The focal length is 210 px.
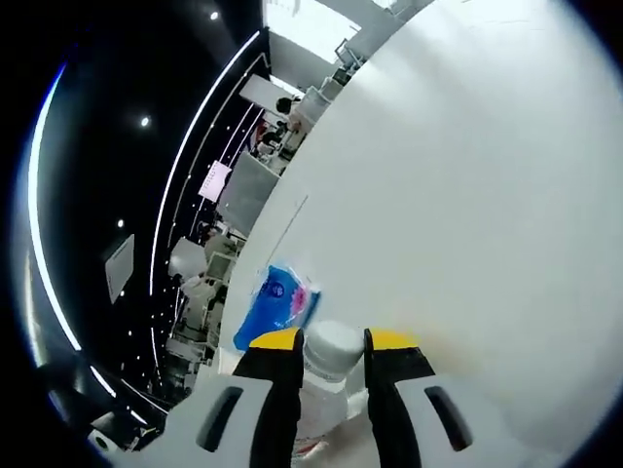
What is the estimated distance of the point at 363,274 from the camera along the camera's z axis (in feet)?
0.682

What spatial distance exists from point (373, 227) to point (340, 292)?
87 millimetres

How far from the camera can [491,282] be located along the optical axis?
109mm

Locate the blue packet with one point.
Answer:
(277, 304)

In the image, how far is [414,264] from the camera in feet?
0.561

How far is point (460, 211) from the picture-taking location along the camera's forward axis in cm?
16.4

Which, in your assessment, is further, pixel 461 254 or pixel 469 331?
pixel 461 254

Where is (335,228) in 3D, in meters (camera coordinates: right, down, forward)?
(0.014, -0.014, 0.305)

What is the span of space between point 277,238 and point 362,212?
0.785 feet

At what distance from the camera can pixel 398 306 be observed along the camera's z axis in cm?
15.6

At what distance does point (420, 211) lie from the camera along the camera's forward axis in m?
0.204

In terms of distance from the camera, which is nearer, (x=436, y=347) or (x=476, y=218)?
(x=436, y=347)

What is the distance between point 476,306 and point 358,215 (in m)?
0.200

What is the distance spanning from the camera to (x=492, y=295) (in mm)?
103

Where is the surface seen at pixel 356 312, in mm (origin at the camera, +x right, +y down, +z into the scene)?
(29, 69, 183)

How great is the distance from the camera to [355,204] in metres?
0.309

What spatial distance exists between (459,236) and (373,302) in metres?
0.098

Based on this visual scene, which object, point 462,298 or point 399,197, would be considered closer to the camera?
point 462,298
